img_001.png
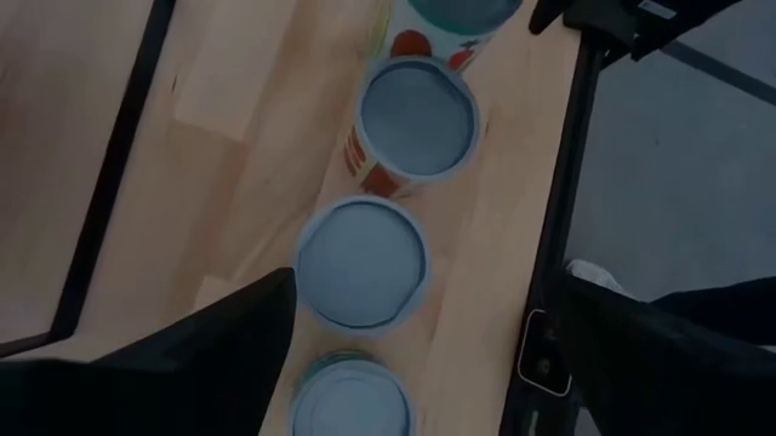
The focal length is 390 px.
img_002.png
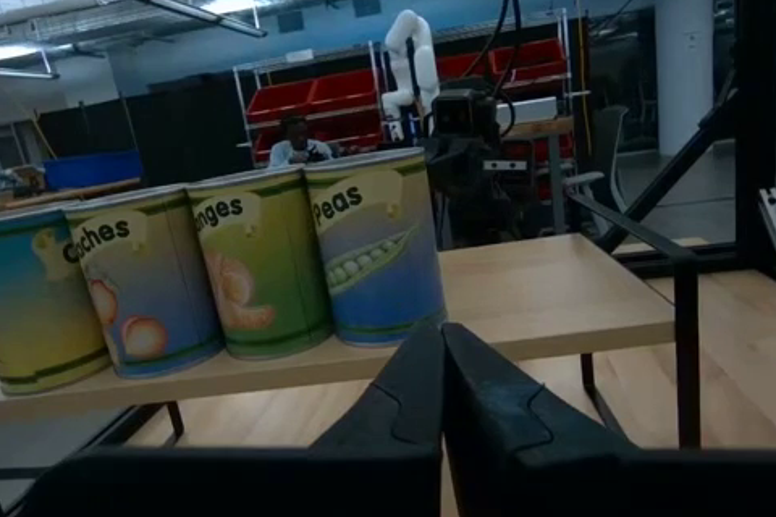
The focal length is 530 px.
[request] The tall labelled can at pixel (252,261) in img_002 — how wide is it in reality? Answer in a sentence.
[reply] The true width of the tall labelled can at pixel (252,261) in img_002 is 0.059 meters.
